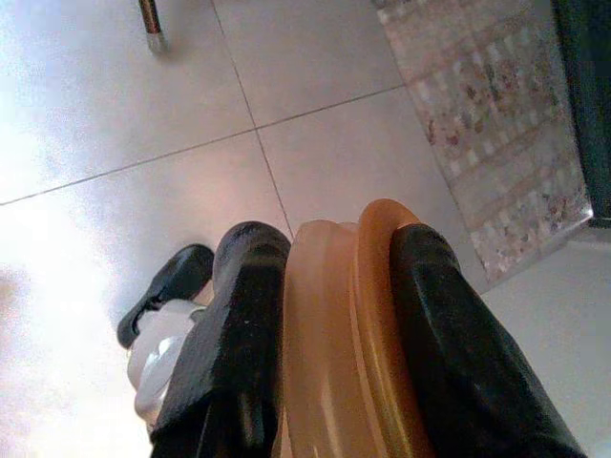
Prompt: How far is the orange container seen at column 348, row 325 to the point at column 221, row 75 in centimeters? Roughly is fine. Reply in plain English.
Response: Somewhere around 64 centimeters.

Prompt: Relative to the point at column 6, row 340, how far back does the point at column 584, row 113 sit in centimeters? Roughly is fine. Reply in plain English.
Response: About 35 centimeters further away.

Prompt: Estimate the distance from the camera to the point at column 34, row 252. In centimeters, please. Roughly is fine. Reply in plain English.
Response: Around 56 centimeters.

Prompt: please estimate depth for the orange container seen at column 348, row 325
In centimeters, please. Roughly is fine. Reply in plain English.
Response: Roughly 7 centimeters.

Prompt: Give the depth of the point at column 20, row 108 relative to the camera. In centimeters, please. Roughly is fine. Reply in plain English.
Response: Around 54 centimeters.

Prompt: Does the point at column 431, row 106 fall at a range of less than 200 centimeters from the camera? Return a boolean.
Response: True

